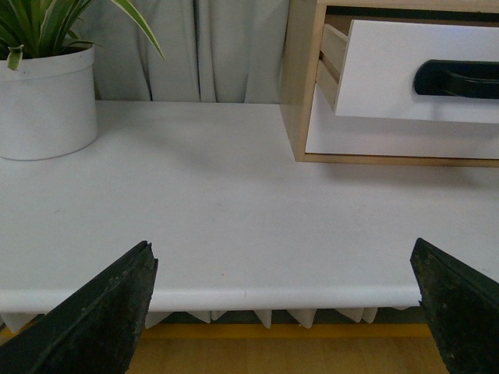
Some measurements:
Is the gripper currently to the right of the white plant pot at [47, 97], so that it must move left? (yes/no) Yes
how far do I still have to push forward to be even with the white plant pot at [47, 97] Looks like 31.6 cm.
